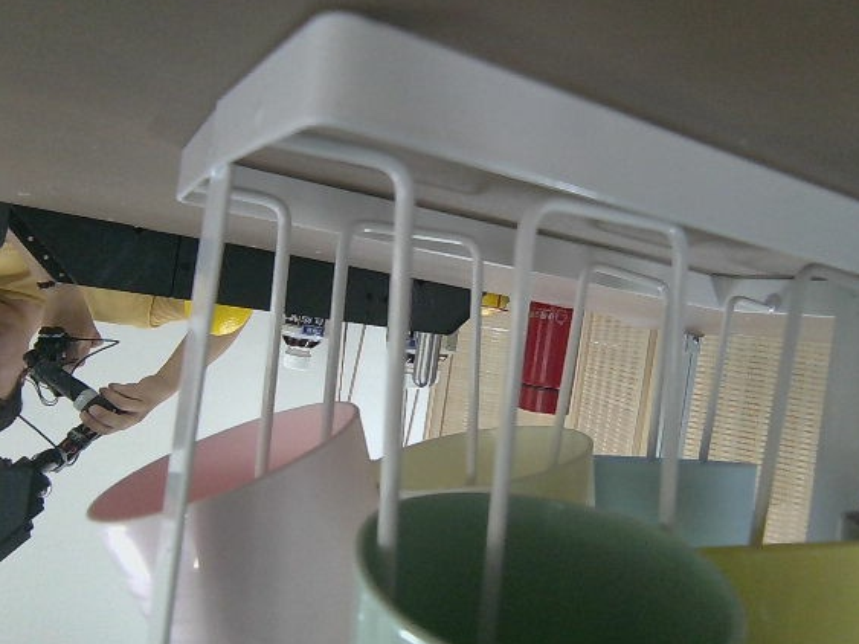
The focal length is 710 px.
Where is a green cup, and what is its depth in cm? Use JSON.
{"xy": [606, 598], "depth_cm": 16.0}
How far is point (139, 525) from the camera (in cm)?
16.4
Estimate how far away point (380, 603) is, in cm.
11.9
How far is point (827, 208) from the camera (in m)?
0.137
